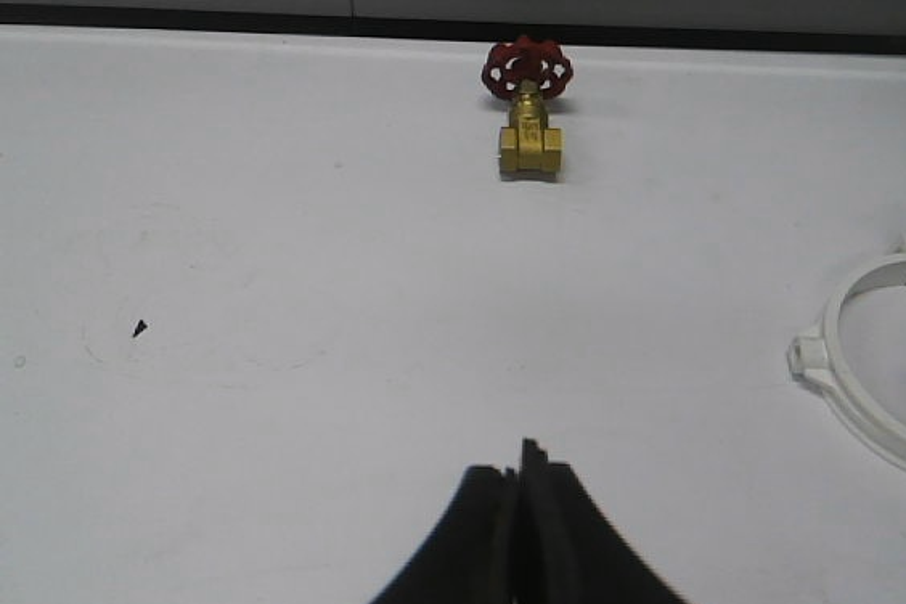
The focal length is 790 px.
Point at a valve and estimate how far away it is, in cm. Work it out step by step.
Pixel: (526, 73)
Edges: (524, 170), (528, 38)
Size in pixels = √((528 - 524)² + (170 - 38)²) = 132 px
Actual size ≈ 7.4 cm
Distance = focal length · actual size / size in pixels = 790 · 7.4 / 132 = 44.3 cm
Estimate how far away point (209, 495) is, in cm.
32.8
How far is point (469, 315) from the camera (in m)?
0.389
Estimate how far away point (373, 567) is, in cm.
31.5
